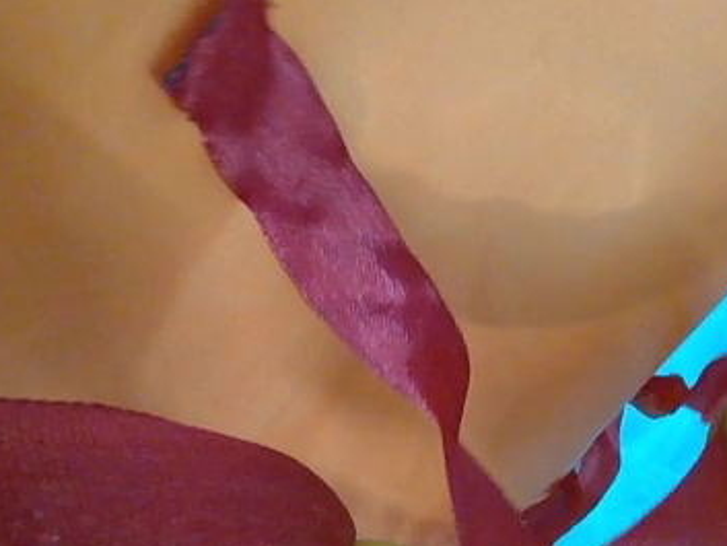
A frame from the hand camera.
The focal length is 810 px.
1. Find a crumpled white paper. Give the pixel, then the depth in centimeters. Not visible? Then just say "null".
null
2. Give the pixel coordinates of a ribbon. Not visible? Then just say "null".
(9, 505)
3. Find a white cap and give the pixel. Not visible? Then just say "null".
null
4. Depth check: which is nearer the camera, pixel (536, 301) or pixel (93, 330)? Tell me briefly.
That's pixel (93, 330).
